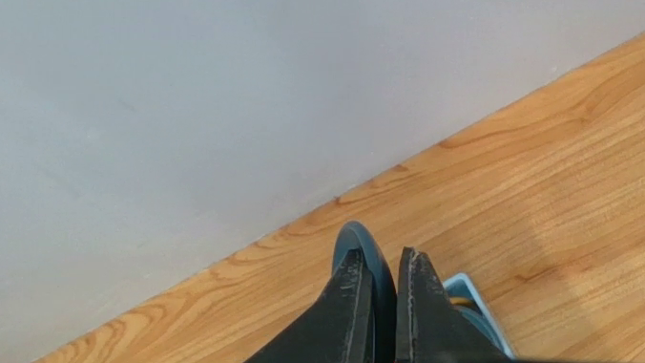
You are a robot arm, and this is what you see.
Let me check the distance from point (381, 33) to point (407, 226). (in inches)
~5.1 inches.
Is point (381, 33) located more distant from the camera compared to point (407, 226)? Reply YES or NO.
NO.
How far does point (636, 90) lie from the point of view of this shot (inches)?
~12.2 inches.
How much distance separates the camera from point (284, 300) (inches)?
~13.8 inches.
How far off is point (42, 82) from whoever took this picture (inches)?
~7.9 inches.
Depth to point (19, 25), please. (in inches)
~7.1 inches.
